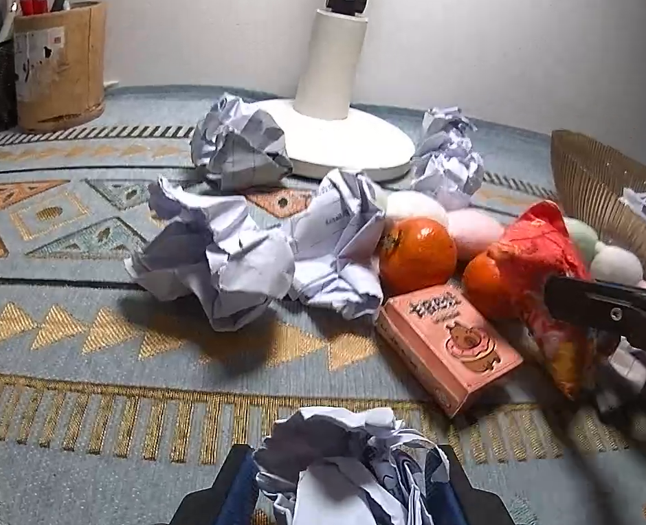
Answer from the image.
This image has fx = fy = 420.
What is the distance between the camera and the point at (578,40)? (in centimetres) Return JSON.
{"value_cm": 37.9}
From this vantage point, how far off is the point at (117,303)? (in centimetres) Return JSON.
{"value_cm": 17.9}
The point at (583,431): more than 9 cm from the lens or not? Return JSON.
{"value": true}
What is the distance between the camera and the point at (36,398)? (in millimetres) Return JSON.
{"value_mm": 132}
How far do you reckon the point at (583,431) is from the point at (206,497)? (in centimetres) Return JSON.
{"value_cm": 17.7}
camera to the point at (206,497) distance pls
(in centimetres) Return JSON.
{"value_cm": 8.2}
